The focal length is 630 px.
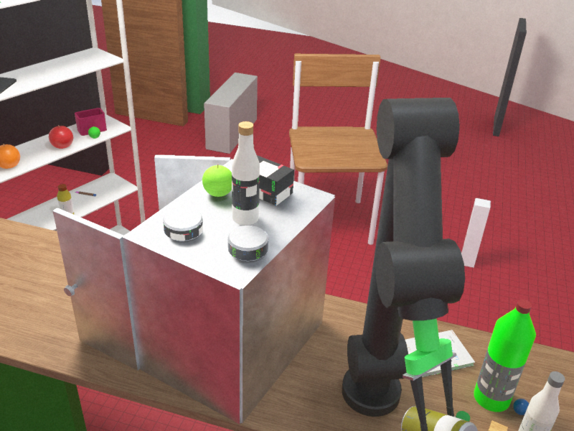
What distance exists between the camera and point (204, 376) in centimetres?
142.8

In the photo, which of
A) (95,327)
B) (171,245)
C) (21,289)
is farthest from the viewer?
(21,289)

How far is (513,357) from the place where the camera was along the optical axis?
1.401 meters

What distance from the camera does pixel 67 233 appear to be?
1.415 m

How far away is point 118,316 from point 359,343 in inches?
22.38

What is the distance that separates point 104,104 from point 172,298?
1352 mm

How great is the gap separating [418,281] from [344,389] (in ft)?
1.965

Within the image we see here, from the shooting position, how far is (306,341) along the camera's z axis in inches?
65.65

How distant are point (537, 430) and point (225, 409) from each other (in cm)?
69.2

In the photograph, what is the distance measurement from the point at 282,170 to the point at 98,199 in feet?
4.095

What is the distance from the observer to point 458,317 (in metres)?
2.789

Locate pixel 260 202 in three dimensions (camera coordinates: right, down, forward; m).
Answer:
(-0.061, -0.029, 1.461)

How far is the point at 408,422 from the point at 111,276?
28.30 inches

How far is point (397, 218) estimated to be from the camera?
1.066 meters

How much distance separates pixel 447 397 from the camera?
1106mm

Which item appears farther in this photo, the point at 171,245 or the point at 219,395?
the point at 219,395

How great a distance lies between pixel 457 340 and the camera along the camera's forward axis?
1678mm

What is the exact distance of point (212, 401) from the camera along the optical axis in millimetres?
1463

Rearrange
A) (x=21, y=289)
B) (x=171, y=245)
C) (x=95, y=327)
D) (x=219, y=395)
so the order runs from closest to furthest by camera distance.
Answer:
1. (x=171, y=245)
2. (x=219, y=395)
3. (x=95, y=327)
4. (x=21, y=289)

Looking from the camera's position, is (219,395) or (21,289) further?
(21,289)

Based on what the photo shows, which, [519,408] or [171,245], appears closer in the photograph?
[171,245]

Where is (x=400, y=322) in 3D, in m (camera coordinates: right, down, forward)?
(0.246, 0.232, 1.363)

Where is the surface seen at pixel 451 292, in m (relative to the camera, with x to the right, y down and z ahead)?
(0.267, 0.125, 1.015)
